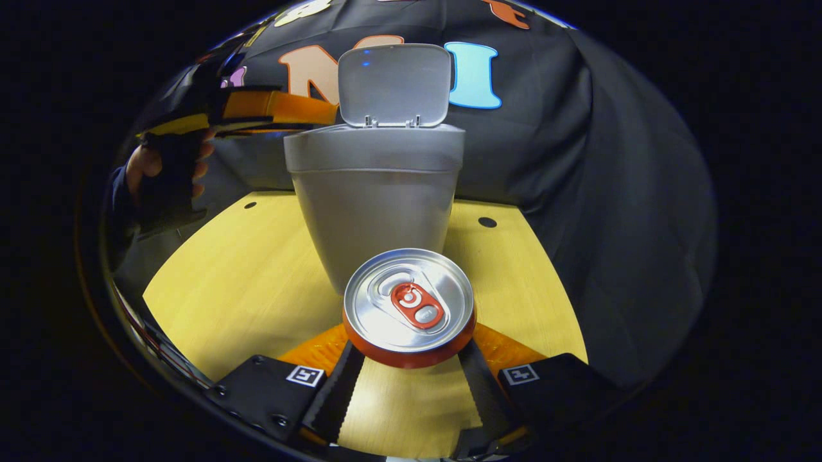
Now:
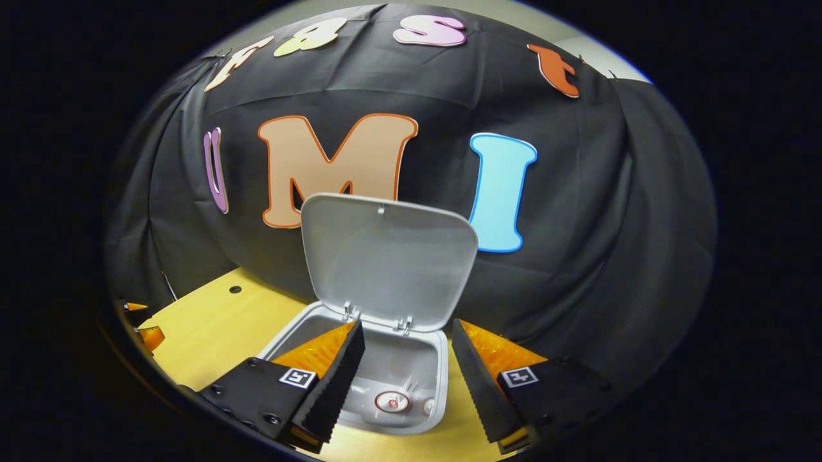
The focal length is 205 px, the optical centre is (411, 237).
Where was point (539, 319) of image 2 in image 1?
[540, 181]
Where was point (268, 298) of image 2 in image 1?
[286, 201]
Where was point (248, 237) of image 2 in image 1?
[266, 145]
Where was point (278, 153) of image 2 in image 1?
[296, 69]
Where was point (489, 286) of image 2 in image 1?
[483, 133]
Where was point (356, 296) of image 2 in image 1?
[377, 110]
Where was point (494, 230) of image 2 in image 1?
[475, 93]
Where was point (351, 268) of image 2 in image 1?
[373, 89]
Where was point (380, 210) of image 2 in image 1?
[391, 53]
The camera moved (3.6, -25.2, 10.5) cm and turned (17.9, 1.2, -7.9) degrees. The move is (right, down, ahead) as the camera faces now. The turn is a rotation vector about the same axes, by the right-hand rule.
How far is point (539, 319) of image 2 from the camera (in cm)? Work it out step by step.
Match in image 1: (540, 181)
Lens distortion: too large to triangulate
Estimated depth ≈ 48.1 cm
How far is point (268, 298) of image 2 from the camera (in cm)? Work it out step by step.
Match in image 1: (286, 201)
Lens distortion: too large to triangulate
Estimated depth ≈ 55.9 cm
